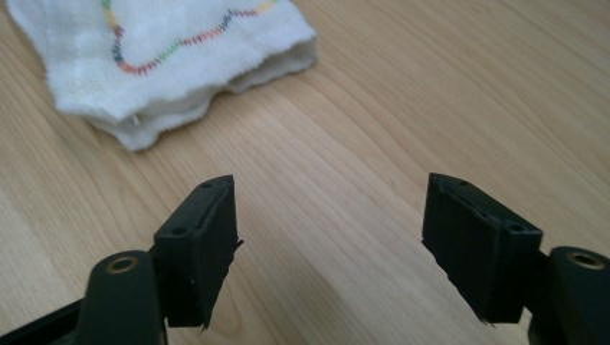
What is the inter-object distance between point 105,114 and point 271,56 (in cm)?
8.7

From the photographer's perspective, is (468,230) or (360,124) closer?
(468,230)

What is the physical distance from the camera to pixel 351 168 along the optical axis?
0.167 m

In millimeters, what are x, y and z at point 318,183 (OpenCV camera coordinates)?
(7, 6, 159)

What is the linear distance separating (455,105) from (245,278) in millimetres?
170

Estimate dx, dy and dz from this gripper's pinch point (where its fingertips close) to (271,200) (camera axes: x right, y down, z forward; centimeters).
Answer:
(-2.5, 0.7, 3.8)

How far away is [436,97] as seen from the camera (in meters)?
0.207

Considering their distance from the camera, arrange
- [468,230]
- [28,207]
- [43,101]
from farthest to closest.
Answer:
[43,101]
[28,207]
[468,230]

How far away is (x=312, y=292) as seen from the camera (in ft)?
0.440

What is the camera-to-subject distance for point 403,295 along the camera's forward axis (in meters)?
0.141

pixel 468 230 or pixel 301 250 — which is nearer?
pixel 468 230

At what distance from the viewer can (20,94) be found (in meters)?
0.152

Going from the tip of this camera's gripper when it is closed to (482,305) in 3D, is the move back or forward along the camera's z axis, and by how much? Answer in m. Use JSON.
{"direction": "back", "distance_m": 0.042}

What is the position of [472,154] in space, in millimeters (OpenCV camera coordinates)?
(102, -11, 189)

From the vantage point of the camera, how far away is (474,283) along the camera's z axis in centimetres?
7.4

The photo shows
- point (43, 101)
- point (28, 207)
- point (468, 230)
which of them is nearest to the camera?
point (468, 230)

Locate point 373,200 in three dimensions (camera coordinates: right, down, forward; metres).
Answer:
(0.035, 0.015, 0.161)

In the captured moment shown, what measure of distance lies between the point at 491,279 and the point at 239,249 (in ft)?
0.322

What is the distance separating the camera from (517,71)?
23.7cm

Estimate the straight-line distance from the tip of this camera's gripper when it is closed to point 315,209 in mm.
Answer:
42

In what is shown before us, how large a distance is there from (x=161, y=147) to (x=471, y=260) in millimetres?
138

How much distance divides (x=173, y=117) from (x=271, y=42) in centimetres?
6.4

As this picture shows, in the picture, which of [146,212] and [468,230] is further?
[146,212]

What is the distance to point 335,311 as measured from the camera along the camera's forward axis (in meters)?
0.132

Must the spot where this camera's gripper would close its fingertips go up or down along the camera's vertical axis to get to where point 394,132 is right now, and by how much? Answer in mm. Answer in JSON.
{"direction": "up", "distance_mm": 30}

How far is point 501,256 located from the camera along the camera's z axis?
0.217ft
